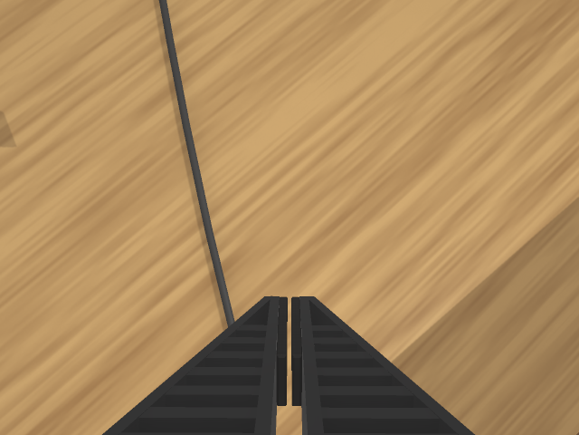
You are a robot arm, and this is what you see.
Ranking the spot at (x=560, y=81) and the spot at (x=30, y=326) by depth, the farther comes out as the spot at (x=560, y=81).
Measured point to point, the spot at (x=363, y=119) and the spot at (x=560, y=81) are 12 centimeters apart.
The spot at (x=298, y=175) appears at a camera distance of 23 centimeters.
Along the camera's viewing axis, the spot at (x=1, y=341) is 20 centimeters out.
